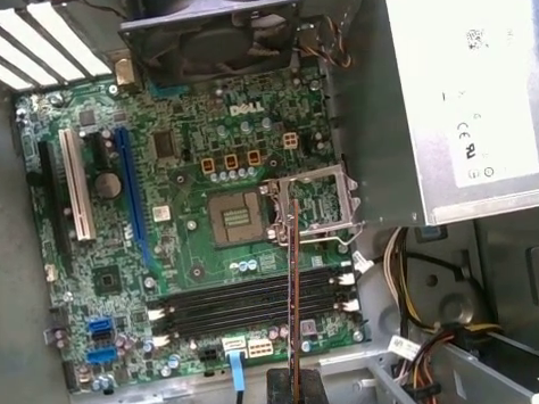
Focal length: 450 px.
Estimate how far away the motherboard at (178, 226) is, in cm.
35.4
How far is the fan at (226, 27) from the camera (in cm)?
24.0
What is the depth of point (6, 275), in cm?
31.0
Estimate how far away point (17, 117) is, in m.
0.354
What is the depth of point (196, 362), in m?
0.362
